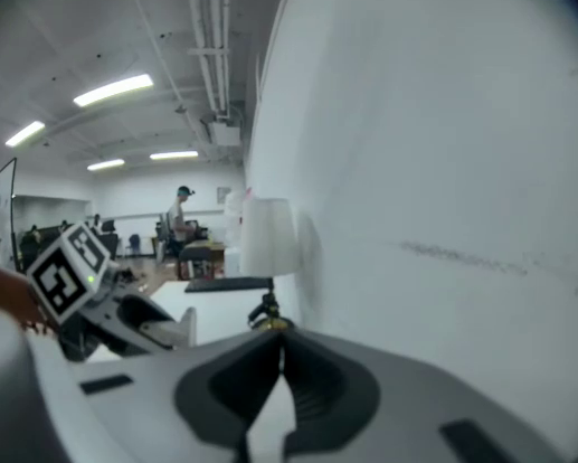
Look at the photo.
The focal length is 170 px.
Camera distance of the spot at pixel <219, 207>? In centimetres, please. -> 527.3 centimetres.
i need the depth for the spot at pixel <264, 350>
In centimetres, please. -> 7.7 centimetres.
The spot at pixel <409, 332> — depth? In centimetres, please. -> 12.9 centimetres.
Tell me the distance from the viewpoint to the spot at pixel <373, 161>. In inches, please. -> 7.3 inches.
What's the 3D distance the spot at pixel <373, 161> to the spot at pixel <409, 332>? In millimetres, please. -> 192 millimetres.
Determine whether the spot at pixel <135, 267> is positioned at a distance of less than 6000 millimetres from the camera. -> Yes.
